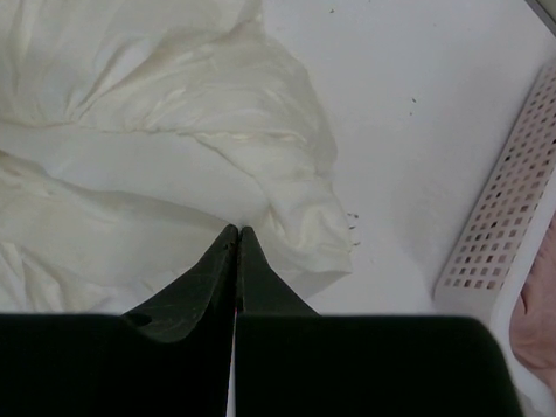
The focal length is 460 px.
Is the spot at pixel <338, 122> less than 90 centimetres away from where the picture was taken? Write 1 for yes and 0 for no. 1
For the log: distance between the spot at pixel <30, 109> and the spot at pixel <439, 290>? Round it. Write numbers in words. Thirty-three centimetres.
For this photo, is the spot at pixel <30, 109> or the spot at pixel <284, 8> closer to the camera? The spot at pixel <30, 109>.
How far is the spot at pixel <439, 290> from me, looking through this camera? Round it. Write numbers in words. Thirty-nine centimetres.
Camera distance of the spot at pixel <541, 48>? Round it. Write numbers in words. Forty-five centimetres.
